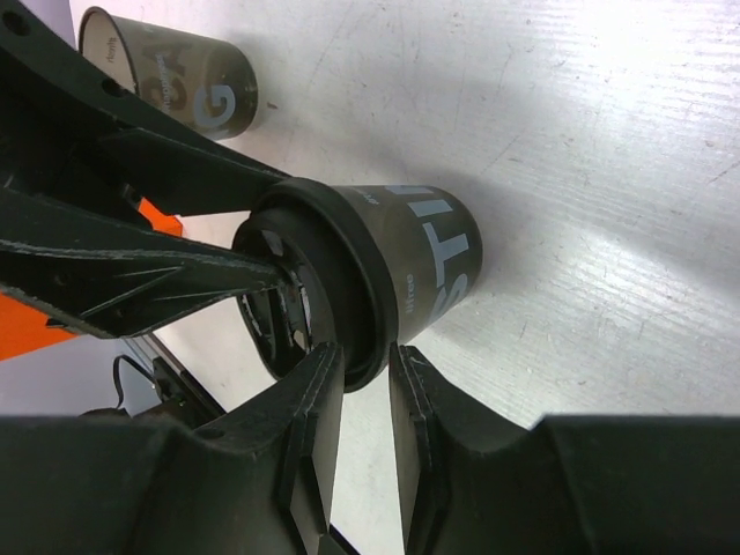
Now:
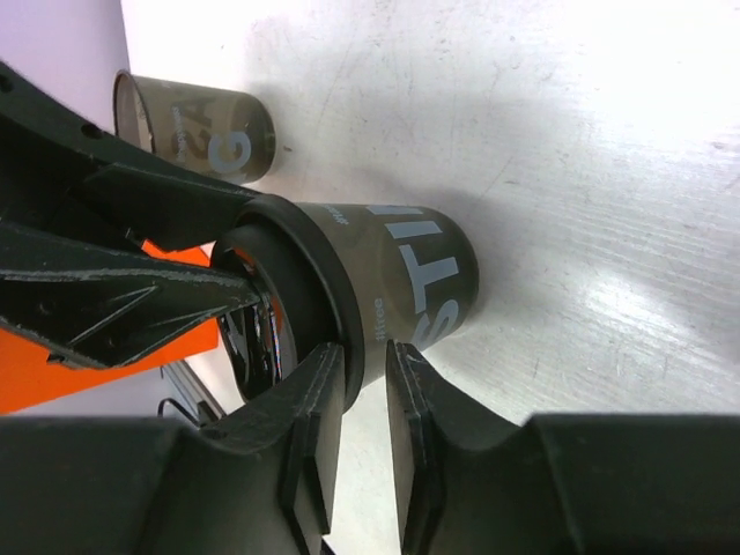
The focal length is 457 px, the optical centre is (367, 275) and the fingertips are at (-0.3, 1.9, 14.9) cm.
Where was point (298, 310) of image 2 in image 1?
[337, 294]
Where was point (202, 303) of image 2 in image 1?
[226, 284]
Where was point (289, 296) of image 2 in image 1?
[328, 282]
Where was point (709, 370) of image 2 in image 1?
[678, 333]
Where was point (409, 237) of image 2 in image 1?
[429, 215]
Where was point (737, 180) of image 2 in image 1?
[721, 175]
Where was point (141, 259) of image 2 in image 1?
[175, 241]
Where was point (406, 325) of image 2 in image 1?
[428, 299]
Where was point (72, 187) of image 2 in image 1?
[79, 143]
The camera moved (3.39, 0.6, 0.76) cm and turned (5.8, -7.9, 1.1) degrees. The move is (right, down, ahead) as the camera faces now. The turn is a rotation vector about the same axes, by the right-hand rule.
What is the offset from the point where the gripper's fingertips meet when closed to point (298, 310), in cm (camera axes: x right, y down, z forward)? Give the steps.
Same point in image 1: (337, 294)
Lens distortion: small
Corrected for the turn = (337, 294) rotated by (-5.8, 7.9, -1.1) degrees = (401, 341)
Parallax in x = 401 - 298 = 103 px
Pixels from centre = 401 - 367 = 34 px
Depth = (focal length * move right - pixels from centre * move ahead) / parallax = (457 * 3.39 - 34 * 0.76) / 103 = (1549.23 - 25.84) / 103 = 1523.39 / 103 = 14.8 cm
Right of the camera = (x - centre x) * depth / focal length = (298 - 367) * 14.8 / 457 = -2.2 cm
Down from the camera = (y - centre y) * depth / focal length = (310 - 275) * 14.8 / 457 = 1.1 cm
From the fingertips = (right, down, depth) - fingertips = (-2.2, 1.1, 14.8) - (-0.3, 1.9, 14.9) = (-1.9, -0.8, -0.1) cm
Would closing now pinch that exact spot? yes
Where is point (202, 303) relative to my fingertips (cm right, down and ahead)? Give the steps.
Same point in image 1: (226, 284)
Lens distortion: small
Corrected for the turn = (226, 284) rotated by (-5.8, 7.9, -1.1) degrees = (293, 332)
Parallax in x = 293 - 202 = 91 px
Pixels from centre = 293 - 367 = -74 px
Depth = (focal length * move right - pixels from centre * move ahead) / parallax = (457 * 3.39 - (-74) * 0.76) / 91 = (1549.23 - (-56.24)) / 91 = 1605.47 / 91 = 17.6 cm
Right of the camera = (x - centre x) * depth / focal length = (202 - 367) * 17.6 / 457 = -6.4 cm
Down from the camera = (y - centre y) * depth / focal length = (303 - 275) * 17.6 / 457 = 1.1 cm
From the fingertips = (right, down, depth) - fingertips = (-6.4, 1.1, 17.6) - (-0.3, 1.9, 14.9) = (-6.1, -0.8, 2.7) cm
Would closing now pinch that exact spot? no
